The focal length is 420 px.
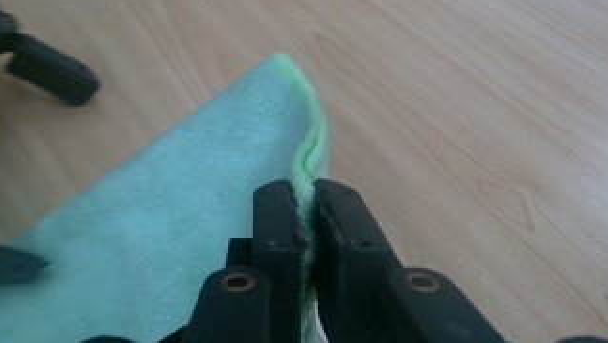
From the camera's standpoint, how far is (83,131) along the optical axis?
20.8cm

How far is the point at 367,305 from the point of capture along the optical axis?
0.076 meters

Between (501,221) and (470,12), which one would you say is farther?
(470,12)

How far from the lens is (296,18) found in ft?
0.849

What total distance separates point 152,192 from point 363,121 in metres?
0.113

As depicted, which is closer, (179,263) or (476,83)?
(179,263)

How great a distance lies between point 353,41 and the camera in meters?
0.252

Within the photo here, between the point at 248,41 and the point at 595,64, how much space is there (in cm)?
19.9

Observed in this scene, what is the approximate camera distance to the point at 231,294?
0.220 feet

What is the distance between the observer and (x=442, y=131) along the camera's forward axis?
0.735ft

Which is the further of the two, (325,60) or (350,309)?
(325,60)

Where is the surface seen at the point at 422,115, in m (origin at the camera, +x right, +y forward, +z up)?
(0.062, 0.228, 0.029)

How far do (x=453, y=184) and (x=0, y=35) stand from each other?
0.221 m

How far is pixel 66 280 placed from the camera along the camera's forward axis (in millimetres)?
165

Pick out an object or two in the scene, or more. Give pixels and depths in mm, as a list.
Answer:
- green towel [148, 250]: 176 mm

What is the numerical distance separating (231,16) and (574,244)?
218mm

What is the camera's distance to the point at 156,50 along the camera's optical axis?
0.783 feet

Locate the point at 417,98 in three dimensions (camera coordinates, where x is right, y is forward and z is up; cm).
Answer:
(6.0, 23.4, 3.9)
